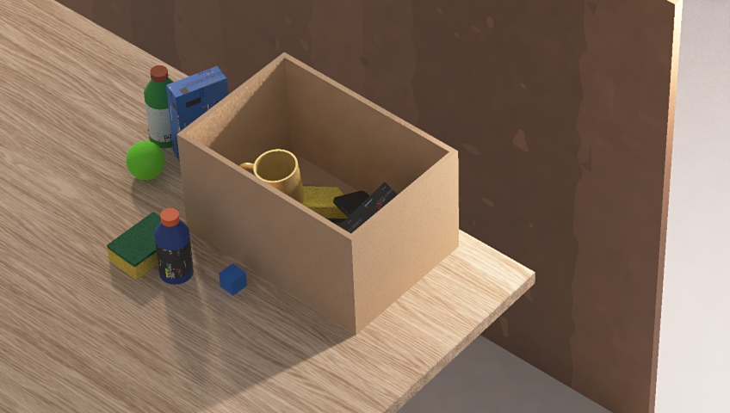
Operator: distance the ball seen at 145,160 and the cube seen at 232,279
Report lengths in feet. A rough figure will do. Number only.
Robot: 1
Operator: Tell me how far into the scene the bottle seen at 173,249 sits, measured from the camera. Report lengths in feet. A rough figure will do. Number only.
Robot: 15
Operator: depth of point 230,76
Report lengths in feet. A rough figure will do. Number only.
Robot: 18
